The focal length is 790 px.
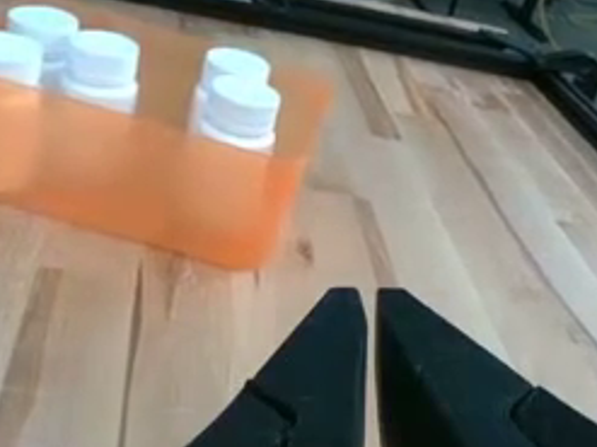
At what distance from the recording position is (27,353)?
30.5cm

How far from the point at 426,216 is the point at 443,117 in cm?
17.4

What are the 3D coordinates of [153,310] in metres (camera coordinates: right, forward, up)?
(-0.063, 0.343, -0.037)

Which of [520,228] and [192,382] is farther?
[520,228]

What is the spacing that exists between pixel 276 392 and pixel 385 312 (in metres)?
0.027

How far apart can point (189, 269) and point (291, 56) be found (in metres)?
0.340

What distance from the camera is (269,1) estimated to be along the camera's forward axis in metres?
0.730

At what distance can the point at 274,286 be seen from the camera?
38.0 cm

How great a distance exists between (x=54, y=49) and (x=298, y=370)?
0.356 m

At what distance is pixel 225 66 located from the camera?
40.7 cm

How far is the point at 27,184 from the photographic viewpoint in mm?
375

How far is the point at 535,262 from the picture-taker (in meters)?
0.461

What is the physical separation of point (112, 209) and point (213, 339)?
8.4cm

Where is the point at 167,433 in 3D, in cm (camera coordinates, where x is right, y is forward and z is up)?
(-4.7, 28.7, -7.6)

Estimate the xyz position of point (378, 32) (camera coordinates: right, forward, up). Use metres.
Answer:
(0.076, 0.742, 0.182)

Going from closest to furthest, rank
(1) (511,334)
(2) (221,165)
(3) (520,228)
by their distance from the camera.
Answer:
1. (2) (221,165)
2. (1) (511,334)
3. (3) (520,228)

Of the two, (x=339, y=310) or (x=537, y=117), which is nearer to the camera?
(x=339, y=310)

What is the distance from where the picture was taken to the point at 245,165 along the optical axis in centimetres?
34.7

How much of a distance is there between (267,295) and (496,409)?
305mm

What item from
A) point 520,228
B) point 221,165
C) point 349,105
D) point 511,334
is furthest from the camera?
point 349,105

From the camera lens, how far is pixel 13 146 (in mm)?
364

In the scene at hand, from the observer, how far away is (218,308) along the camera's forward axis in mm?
355

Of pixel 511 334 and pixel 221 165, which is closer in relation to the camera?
pixel 221 165
